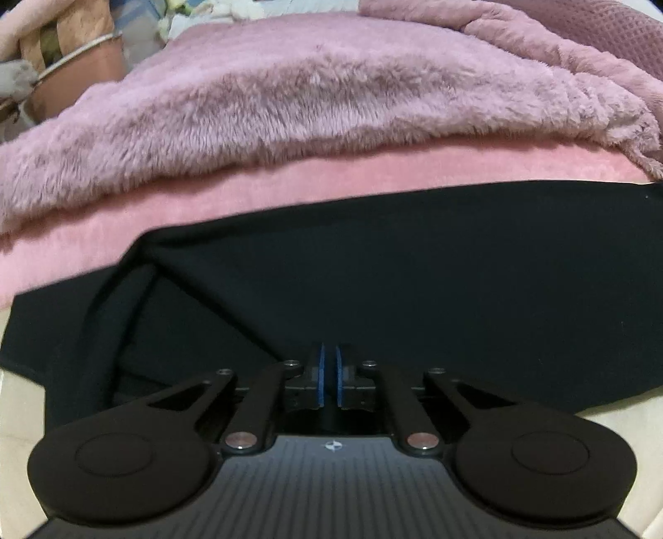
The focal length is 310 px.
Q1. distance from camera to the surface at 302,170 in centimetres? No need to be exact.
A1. 27 cm

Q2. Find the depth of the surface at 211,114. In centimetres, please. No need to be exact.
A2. 23 cm

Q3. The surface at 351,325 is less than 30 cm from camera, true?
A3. yes

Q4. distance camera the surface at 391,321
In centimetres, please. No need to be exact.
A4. 18 cm

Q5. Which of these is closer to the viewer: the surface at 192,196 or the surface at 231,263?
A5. the surface at 231,263

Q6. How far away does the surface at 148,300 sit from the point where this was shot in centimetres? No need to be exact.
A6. 18 cm

